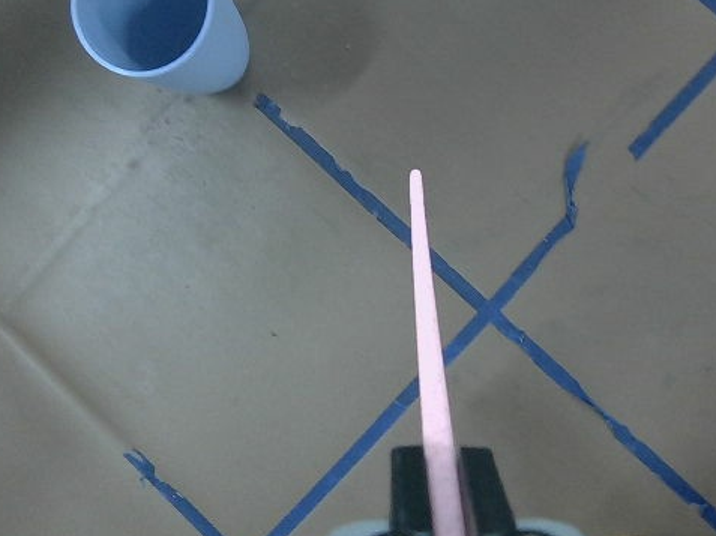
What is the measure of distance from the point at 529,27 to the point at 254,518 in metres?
0.37

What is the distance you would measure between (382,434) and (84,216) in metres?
0.25

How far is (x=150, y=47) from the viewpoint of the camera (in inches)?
17.61

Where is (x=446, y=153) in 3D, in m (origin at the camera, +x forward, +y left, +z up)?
(0.448, -0.058, 0.075)

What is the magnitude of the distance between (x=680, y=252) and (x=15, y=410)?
463mm

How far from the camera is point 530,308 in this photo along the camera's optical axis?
1.456ft

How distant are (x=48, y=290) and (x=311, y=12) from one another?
265mm

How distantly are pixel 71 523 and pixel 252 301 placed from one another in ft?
0.67

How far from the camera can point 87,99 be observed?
0.49 m

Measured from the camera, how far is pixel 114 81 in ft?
1.59

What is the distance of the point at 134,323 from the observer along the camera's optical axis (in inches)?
19.24

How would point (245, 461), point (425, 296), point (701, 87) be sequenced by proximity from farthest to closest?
1. point (245, 461)
2. point (701, 87)
3. point (425, 296)

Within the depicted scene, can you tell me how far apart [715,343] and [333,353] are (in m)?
0.24

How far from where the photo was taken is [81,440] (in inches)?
19.63

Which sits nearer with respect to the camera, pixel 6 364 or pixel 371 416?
pixel 371 416

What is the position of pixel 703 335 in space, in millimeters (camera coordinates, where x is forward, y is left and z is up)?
(427, -217, -43)

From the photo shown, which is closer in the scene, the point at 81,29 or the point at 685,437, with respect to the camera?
the point at 81,29

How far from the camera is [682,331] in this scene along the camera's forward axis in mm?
429

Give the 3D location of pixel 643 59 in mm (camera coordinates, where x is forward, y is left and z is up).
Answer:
(425, -181, 132)

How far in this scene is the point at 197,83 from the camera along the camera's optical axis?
0.41 meters

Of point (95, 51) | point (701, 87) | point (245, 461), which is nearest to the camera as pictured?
point (95, 51)

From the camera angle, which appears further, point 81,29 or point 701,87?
point 701,87

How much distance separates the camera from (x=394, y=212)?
456mm
